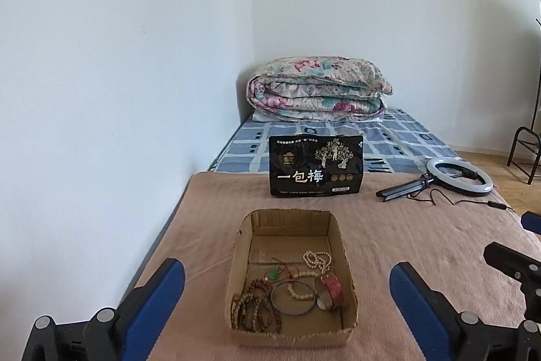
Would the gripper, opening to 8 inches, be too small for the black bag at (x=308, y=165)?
no

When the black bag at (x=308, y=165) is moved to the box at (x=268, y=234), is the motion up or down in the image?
down

